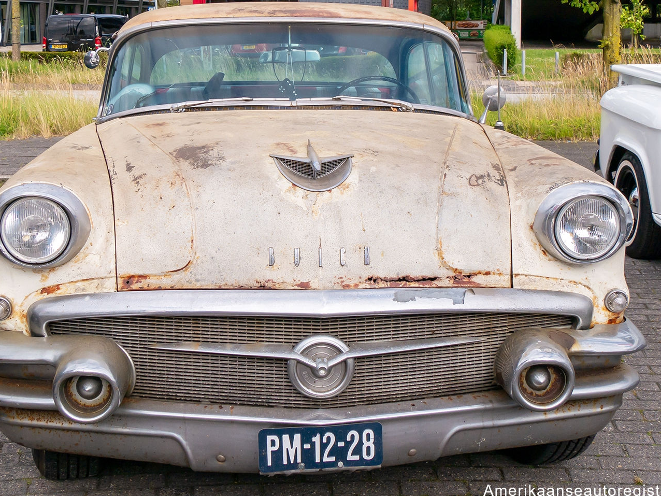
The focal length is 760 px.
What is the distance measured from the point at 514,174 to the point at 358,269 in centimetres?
75

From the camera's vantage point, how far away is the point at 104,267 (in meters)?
2.31

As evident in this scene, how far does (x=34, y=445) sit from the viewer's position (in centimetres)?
233

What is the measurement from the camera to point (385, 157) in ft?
8.59

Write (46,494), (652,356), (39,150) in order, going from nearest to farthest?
(46,494) < (652,356) < (39,150)

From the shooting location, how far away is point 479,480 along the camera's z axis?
2.74 m

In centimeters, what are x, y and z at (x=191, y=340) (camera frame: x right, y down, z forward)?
(-41, 27, 225)

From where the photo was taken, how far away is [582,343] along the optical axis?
2.35 metres

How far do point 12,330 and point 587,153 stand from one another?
7492mm

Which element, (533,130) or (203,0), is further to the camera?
(203,0)

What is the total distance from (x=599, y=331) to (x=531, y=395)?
326 mm

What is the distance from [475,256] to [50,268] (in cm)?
132

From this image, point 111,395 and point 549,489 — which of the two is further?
point 549,489

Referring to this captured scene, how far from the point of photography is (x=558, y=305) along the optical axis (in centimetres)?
235

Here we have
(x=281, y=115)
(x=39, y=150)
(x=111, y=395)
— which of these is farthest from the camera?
(x=39, y=150)

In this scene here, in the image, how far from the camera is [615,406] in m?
2.47

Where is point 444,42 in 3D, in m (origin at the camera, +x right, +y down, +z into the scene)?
(0.58, -1.04, 3.84)

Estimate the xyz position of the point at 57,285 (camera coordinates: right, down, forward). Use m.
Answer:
(-0.84, 0.12, 2.31)

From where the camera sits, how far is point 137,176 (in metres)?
2.55

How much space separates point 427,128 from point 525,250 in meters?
0.85

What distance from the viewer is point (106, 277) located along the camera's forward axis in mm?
2306

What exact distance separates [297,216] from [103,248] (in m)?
0.61

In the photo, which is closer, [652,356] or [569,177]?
[569,177]
